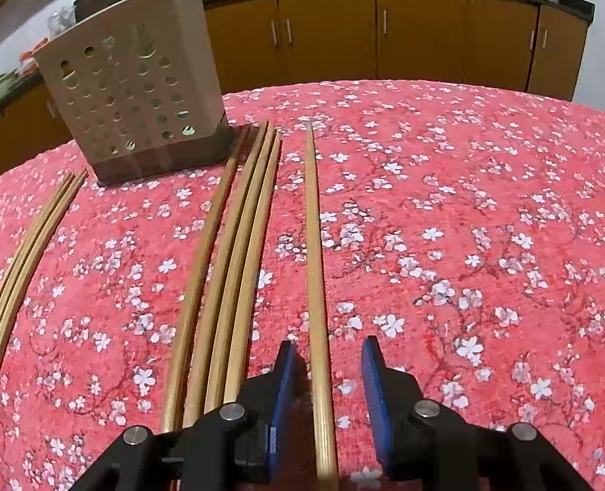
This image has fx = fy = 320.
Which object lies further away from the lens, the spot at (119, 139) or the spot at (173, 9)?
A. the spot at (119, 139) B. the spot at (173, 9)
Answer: A.
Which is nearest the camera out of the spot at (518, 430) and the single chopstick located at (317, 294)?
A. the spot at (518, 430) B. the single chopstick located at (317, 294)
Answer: A.
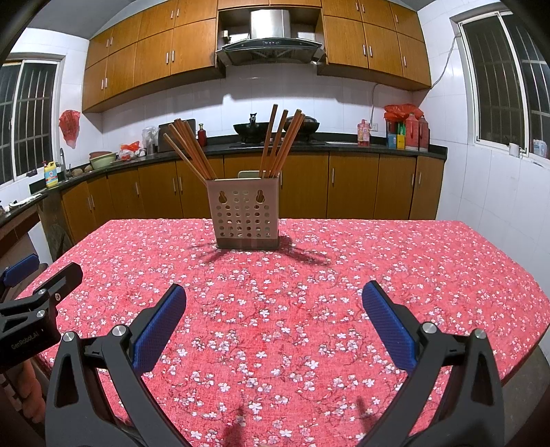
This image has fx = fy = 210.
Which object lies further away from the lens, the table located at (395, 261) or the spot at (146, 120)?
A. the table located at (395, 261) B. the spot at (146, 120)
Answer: B.
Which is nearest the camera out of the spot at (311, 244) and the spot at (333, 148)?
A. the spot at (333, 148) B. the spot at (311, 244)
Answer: B.
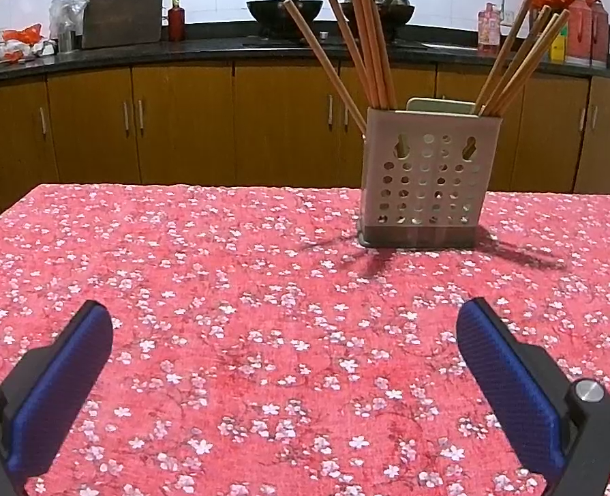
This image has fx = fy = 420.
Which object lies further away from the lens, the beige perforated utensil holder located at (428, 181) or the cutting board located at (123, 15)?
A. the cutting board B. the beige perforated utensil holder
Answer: A.
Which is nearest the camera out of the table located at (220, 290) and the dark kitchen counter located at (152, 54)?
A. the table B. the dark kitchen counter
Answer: A.
